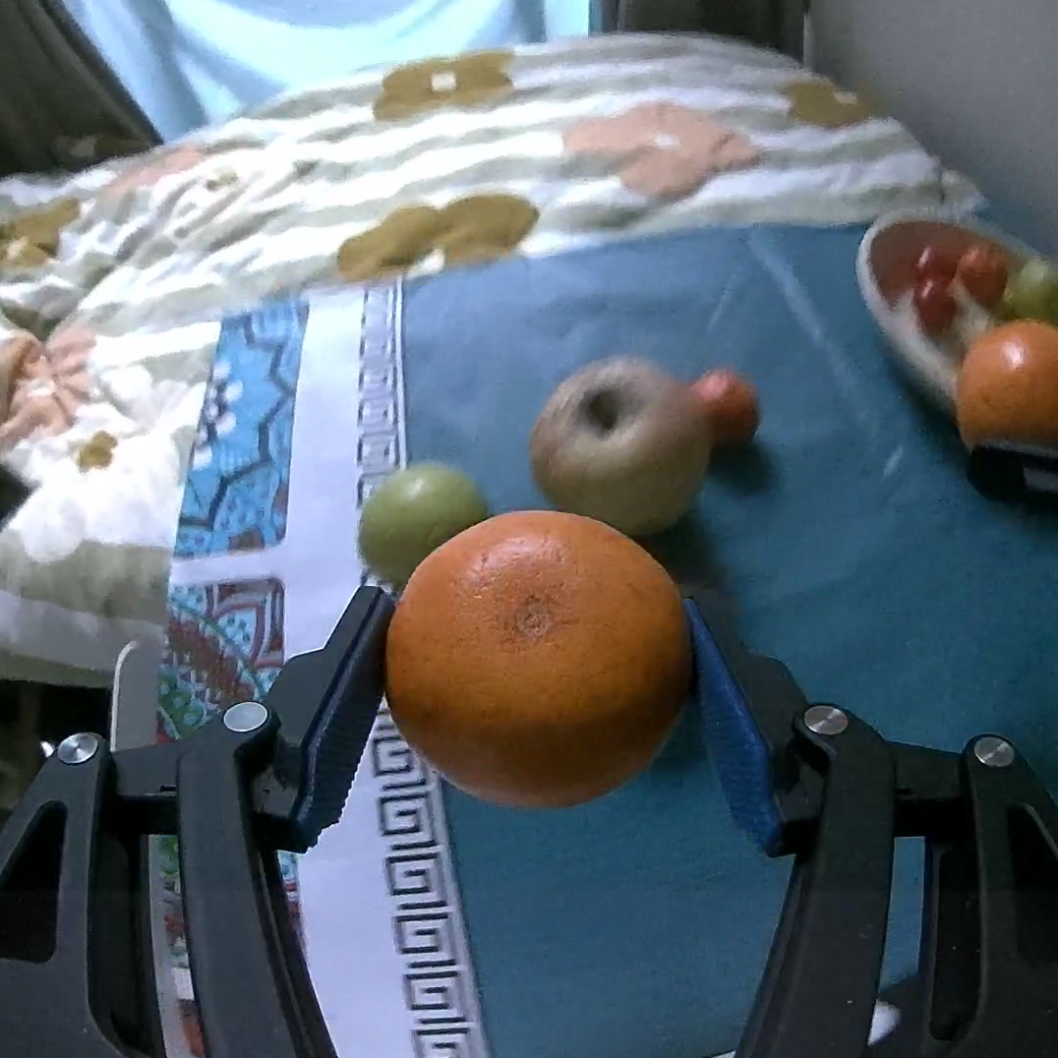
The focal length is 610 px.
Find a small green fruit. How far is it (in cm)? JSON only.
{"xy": [419, 507], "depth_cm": 22.3}
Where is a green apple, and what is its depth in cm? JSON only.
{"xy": [1041, 290], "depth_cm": 27.9}
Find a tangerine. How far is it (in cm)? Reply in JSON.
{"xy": [539, 636], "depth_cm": 9.1}
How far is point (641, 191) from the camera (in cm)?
74.3
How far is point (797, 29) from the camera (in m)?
1.14
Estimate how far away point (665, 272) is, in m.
0.36
